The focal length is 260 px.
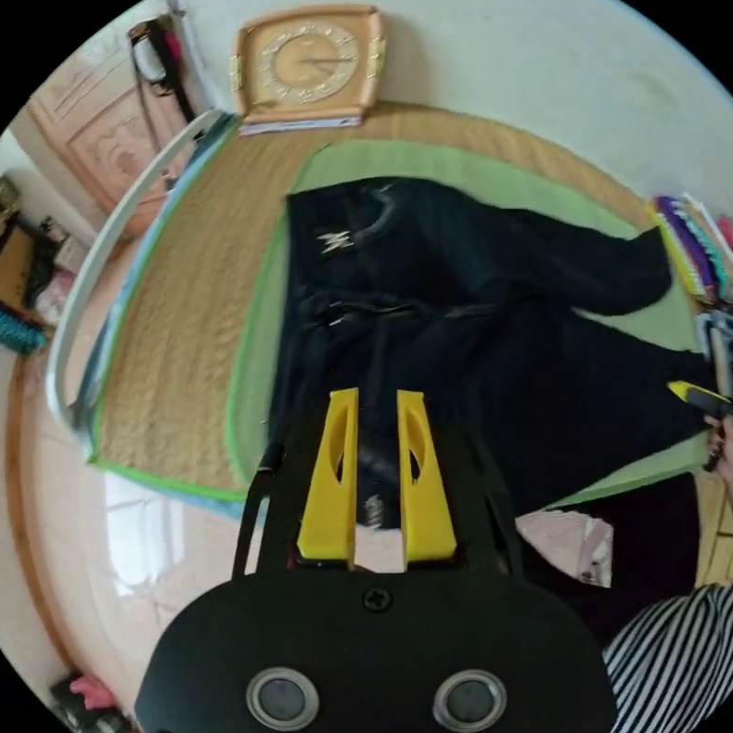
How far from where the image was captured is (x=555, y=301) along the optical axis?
31.5 cm

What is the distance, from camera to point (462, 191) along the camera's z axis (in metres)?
0.382

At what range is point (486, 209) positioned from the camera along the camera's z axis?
361 millimetres

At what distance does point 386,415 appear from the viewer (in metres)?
0.269

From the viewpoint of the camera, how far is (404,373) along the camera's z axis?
27.9cm

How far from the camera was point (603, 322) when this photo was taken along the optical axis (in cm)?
32.3
